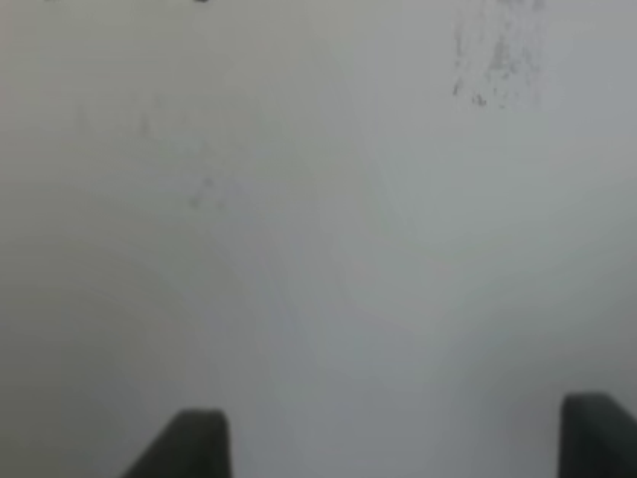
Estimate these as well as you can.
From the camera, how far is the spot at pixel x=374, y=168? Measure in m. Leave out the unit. 0.389
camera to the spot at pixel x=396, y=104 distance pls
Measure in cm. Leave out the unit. 40.2
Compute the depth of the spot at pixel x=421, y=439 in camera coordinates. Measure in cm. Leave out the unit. 33.9
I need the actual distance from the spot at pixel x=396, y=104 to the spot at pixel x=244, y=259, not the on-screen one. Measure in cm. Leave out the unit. 9.8
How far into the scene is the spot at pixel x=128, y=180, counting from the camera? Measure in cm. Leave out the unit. 39.5
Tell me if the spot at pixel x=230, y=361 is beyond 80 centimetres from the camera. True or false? false
